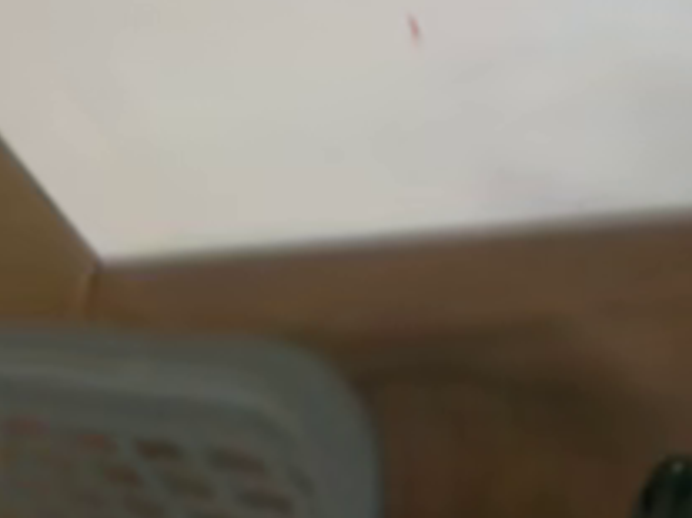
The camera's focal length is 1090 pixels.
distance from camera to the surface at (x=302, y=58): 26 in.
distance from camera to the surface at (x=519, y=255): 28 in.
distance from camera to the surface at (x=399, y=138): 27 in.
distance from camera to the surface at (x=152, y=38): 27 in.
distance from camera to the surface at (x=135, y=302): 33 in.
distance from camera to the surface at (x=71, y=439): 17 in.
